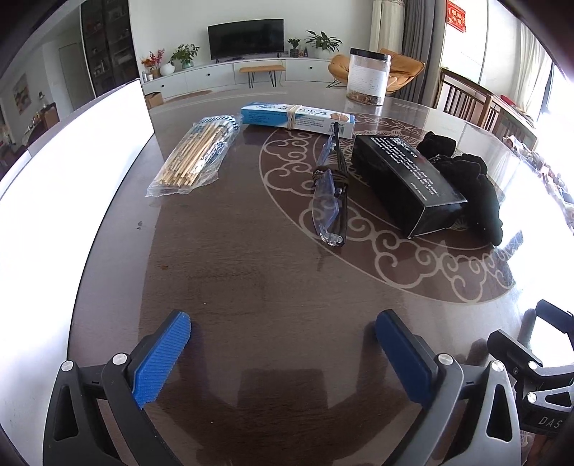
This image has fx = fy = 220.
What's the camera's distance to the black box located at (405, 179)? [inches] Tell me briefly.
Roughly 5.4 in.
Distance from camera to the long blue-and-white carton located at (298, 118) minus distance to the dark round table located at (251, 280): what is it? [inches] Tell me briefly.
I'd say 4.0 in.
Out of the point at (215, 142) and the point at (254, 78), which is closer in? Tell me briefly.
The point at (215, 142).
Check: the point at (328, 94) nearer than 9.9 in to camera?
no
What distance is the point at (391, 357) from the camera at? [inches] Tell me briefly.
Somewhere near 3.4 in.
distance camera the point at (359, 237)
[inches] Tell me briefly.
5.9 in from the camera.
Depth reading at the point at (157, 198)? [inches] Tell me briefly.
I'd say 7.0 in.
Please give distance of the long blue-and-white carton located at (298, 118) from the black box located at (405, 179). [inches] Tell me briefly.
The distance is about 6.3 in.
